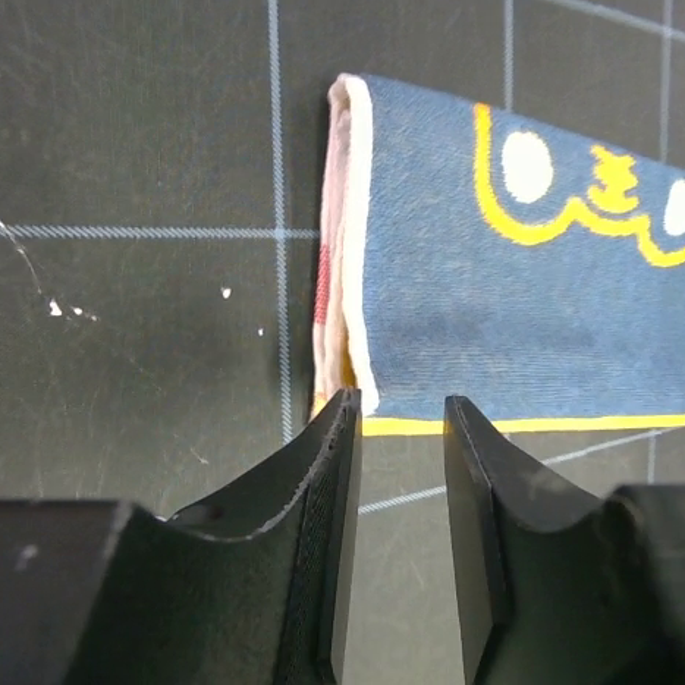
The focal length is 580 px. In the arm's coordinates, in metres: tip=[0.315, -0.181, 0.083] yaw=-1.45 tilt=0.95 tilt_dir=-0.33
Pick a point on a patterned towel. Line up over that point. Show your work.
Patterned towel: at (541, 273)
Spot straight below the gripper: (301, 376)
Offset right in the picture ≈ 0.098 m
Offset up in the picture ≈ 0.039 m
Picture right, in the arm's axes = (cos(yaw), sin(yaw)) = (cos(-1.45), sin(-1.45)) = (0.121, -0.993)
Picture up, in the arm's axes = (-sin(yaw), cos(yaw)) = (0.993, 0.121)
Move = offset right × picture right + offset up × picture up = 0.098 × (0.121, -0.993) + 0.039 × (0.993, 0.121) = (0.051, -0.093) m
New position = tip + move = (0.315, -0.181) + (0.051, -0.093) = (0.366, -0.274) m
Distance to move = √(0.051² + (-0.093)²) = 0.106 m
Lined up to begin with (within 0.02 m)? 0.106 ≥ 0.02, so no
